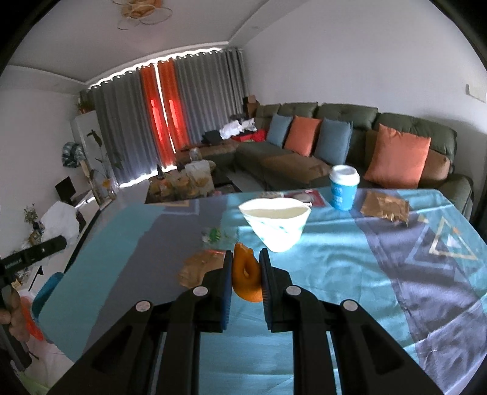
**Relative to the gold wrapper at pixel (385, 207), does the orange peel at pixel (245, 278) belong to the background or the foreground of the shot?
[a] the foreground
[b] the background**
[a] the foreground

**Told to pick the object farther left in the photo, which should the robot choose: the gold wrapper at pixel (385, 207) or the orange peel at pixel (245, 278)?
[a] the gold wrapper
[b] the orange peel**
[b] the orange peel

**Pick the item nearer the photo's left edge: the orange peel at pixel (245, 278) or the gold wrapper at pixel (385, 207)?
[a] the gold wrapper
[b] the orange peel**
[b] the orange peel

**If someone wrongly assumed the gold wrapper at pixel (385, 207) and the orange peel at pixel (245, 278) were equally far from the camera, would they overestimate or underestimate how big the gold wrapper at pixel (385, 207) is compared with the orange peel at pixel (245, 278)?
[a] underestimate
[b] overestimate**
[a] underestimate

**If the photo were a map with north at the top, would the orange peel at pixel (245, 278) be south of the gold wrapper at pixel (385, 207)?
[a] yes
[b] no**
[a] yes

